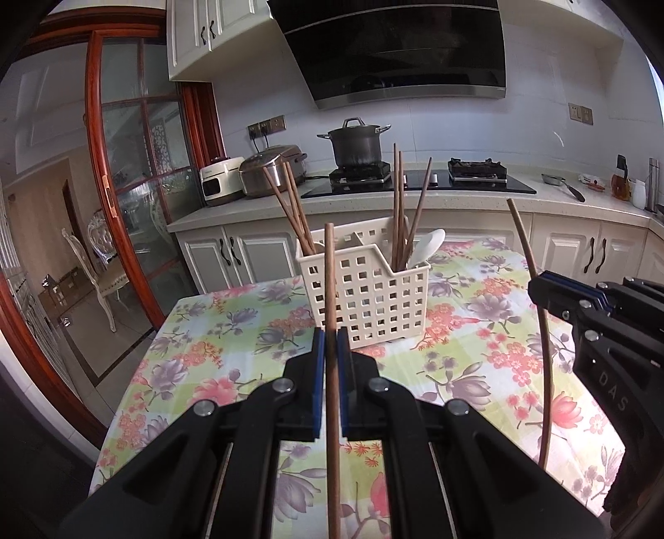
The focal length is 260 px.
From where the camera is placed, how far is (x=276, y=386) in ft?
0.241

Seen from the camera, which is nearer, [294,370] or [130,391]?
[294,370]

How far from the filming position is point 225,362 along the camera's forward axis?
1.134ft

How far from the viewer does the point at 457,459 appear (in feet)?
0.150

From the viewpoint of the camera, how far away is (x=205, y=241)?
107.9 cm

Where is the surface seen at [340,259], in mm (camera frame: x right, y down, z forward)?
(10, -14, 266)

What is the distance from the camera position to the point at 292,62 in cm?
103.4

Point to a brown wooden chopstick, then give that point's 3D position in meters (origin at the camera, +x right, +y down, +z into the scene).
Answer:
(330, 290), at (0.000, 0.010, 0.146)

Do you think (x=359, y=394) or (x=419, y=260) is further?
(x=419, y=260)

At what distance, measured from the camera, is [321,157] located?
128.1 centimetres

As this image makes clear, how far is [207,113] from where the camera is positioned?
4.235 ft

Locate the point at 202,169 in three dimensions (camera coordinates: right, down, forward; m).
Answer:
(-0.674, -0.544, 1.144)

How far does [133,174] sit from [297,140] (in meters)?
0.940

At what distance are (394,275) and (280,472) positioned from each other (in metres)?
0.244

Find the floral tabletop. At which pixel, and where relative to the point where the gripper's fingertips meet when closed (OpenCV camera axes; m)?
(199,353), offset (-0.216, 0.098, 0.239)

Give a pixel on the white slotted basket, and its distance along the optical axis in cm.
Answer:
(369,299), 29.4 cm

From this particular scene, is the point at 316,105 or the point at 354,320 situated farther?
the point at 316,105

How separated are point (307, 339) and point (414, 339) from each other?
15.6 centimetres

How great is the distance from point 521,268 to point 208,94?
184.6cm

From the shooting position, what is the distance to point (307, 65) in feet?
2.821
